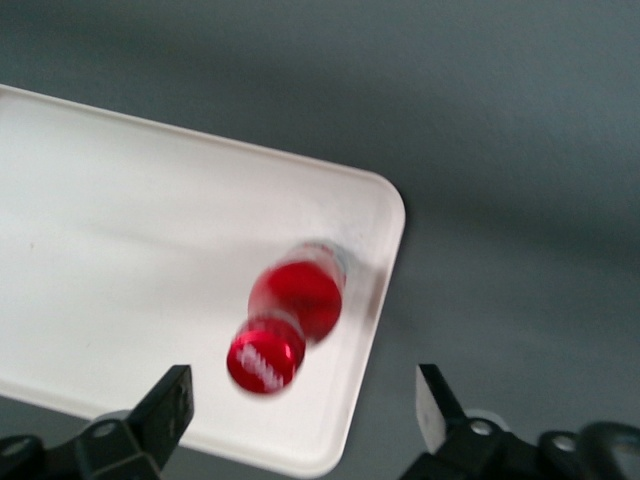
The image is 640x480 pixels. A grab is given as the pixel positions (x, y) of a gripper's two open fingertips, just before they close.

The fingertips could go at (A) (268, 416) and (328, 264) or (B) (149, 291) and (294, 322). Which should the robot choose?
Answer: A

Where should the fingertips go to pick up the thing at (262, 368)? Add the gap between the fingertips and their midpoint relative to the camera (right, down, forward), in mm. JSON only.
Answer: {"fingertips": [[225, 309], [326, 359]], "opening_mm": 51, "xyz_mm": [-22, 43, 176]}

